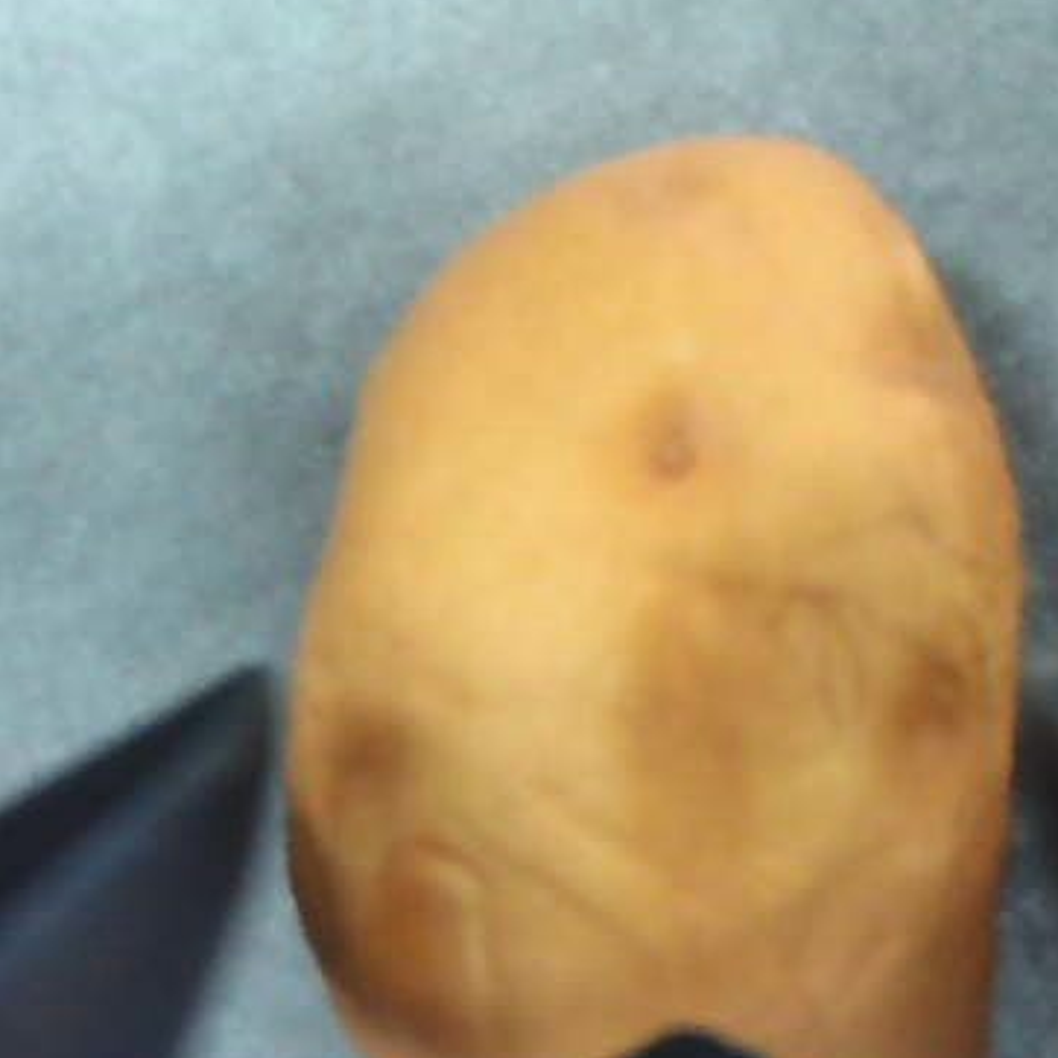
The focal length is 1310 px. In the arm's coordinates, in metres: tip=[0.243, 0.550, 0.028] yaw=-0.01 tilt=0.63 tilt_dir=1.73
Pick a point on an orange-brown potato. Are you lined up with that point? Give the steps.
Orange-brown potato: pixel (650, 618)
Spot straight below the gripper: (671, 694)
Error right in the image ≈ 0.004 m
Error up in the image ≈ 0.003 m
Image right, in the arm's axes = (cos(yaw), sin(yaw)) = (cos(-0.01), sin(-0.01)) = (1.000, -0.010)
Image up, in the arm's axes = (-sin(yaw), cos(yaw)) = (0.010, 1.000)
Move = error right × image right + error up × image up = 0.004 × (1.000, -0.010) + 0.003 × (0.010, 1.000) = (0.004, 0.003) m
New position = tip + move = (0.243, 0.550) + (0.004, 0.003) = (0.247, 0.553) m
Distance to move = √(0.004² + 0.003²) = 0.005 m
Lined up (within 0.02 m)? 0.005 < 0.02, so yes
